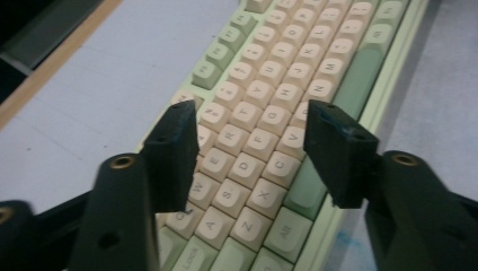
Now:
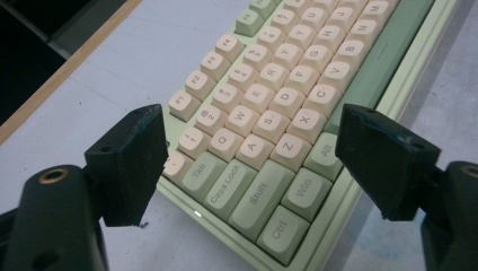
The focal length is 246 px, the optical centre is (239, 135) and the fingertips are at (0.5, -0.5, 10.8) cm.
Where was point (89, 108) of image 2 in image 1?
[40, 156]
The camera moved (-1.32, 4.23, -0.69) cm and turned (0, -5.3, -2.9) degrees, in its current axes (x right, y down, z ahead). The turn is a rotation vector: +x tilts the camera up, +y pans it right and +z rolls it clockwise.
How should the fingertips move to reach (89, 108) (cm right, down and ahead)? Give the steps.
Same point in image 1: (40, 156)
Lens distortion: small
Without the rotation = (40, 156) rotated by (0, 5.3, 2.9) degrees = (74, 146)
Shift in y = 146 − 108 = 38 px
Pixels from centre = 146 − 135 = 11 px
Depth = (focal length × move down − pixels from centre × move ahead) ÷ shift = (246 × 4.23 − 11 × (-0.69)) ÷ 38 = (1040.58 − (-7.59)) ÷ 38 = 1048.17 ÷ 38 = 27.6 cm
Right of the camera ≈ -17.0 cm
Down from the camera ≈ -3.1 cm
Offset = (right, down, depth) − fingertips = (-17.0, -3.1, 27.6) − (0.5, -0.5, 10.8) = (-17.5, -2.6, 16.8) cm
Is that point where the fingertips would close? no
